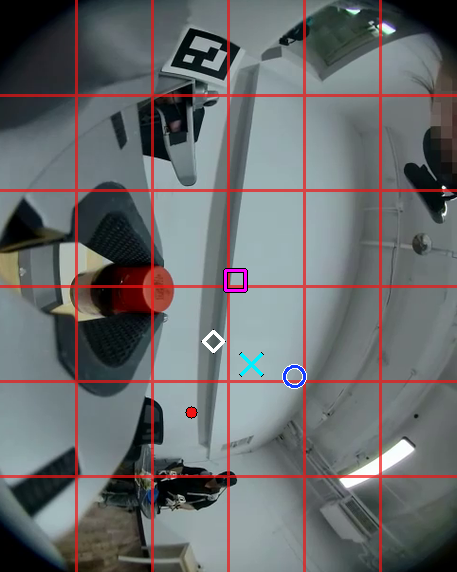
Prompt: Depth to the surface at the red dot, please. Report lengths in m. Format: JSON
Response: {"result_m": 1.37}

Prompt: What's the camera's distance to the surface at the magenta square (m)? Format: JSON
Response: {"result_m": 0.95}

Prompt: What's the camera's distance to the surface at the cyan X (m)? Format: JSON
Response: {"result_m": 1.21}

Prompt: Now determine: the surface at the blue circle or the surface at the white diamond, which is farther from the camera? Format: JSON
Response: {"result": "surface at the blue circle"}

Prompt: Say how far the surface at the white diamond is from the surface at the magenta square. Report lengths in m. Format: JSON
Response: {"result_m": 0.62}

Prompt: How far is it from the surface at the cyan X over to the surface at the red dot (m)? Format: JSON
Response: {"result_m": 1.05}

